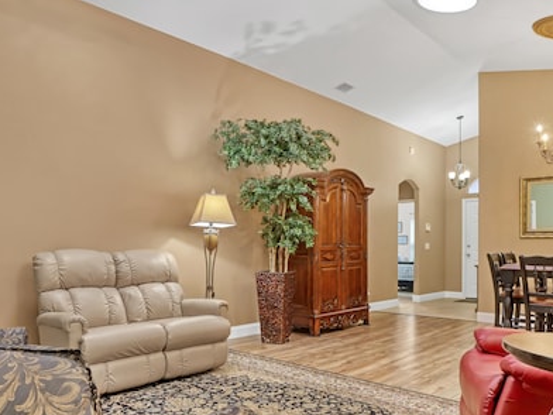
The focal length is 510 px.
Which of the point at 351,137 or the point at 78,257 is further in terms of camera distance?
the point at 351,137

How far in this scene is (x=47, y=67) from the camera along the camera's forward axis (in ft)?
14.0

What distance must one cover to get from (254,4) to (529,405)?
4.17m

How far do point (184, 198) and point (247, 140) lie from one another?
2.96ft

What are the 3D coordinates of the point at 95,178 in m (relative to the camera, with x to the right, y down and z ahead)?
(-1.63, -0.26, 4.56)

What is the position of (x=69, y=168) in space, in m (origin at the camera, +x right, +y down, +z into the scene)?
(-1.79, -0.33, 4.39)

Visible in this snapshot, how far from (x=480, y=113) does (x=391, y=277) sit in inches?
117

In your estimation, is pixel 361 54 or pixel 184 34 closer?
pixel 184 34

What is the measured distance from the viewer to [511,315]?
5122mm

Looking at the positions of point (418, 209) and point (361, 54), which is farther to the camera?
point (418, 209)

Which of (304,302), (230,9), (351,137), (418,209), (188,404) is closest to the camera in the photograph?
(188,404)

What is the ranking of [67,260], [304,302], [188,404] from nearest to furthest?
[188,404], [67,260], [304,302]

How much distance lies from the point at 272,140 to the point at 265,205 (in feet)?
2.27

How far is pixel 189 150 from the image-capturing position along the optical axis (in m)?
5.39

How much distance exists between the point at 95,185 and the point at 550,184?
567 cm

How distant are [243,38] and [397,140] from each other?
13.7 ft

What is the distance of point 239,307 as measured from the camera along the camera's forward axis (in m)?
5.83

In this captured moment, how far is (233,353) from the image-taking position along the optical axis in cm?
487

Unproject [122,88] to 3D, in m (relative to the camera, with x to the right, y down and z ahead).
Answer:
(-1.45, -1.12, 4.81)

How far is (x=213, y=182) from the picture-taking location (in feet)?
18.4

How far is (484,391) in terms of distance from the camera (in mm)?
2177

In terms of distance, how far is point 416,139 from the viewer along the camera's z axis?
952 centimetres

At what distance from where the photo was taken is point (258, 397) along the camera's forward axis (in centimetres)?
348
